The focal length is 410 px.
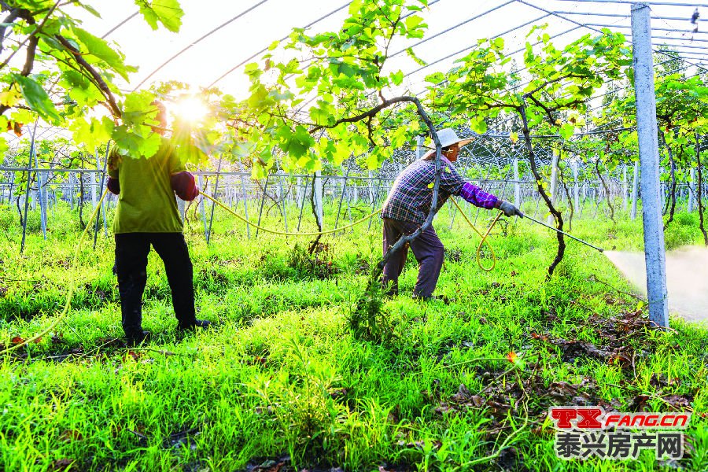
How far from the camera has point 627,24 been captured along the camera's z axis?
5.66m

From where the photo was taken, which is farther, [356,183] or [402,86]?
[356,183]

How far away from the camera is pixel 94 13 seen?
1129 millimetres

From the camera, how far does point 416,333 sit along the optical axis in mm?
3035

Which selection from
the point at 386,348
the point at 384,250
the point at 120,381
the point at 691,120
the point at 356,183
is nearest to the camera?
the point at 120,381

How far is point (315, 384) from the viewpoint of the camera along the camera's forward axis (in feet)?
6.52

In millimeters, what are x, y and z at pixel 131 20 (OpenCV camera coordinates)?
(-2401, -2333, 4398)

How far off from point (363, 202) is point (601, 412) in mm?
14799

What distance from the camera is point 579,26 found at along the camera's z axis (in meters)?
6.14

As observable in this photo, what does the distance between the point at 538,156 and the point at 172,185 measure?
15.5 meters

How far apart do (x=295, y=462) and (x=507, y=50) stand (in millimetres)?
7209

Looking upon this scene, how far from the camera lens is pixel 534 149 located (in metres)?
14.8

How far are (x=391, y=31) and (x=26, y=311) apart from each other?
403 centimetres

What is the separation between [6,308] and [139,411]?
2.69 metres

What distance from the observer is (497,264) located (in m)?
5.55

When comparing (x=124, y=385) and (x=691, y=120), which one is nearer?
(x=124, y=385)

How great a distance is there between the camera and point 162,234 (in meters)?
3.07

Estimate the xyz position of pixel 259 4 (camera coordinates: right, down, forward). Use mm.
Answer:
(-1114, -2723, 4785)

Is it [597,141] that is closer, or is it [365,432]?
[365,432]

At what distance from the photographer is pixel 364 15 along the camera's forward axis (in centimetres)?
247

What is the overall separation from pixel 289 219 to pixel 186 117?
10.3 meters

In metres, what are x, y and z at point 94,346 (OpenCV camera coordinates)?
(-1.91, 0.81, 2.99)

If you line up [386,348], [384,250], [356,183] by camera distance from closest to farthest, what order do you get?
[386,348] < [384,250] < [356,183]
